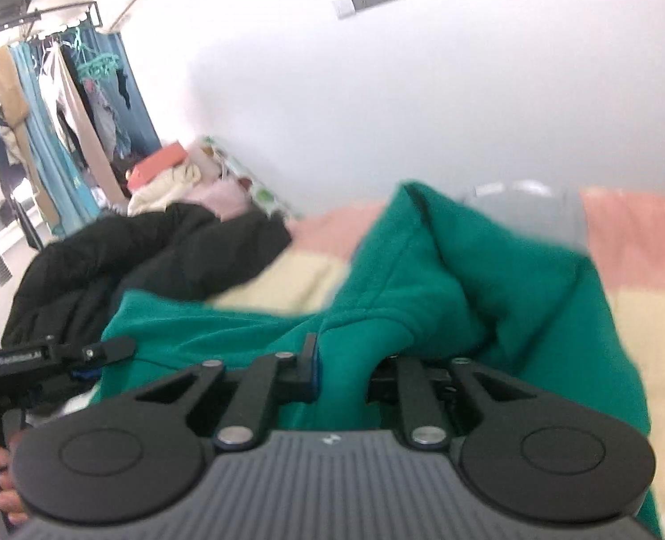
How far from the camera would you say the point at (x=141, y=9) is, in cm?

131.5 centimetres

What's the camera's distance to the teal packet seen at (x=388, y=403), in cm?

not in frame

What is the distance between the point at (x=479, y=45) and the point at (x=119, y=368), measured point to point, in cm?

144.0 centimetres

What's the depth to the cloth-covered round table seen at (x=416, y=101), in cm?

not found

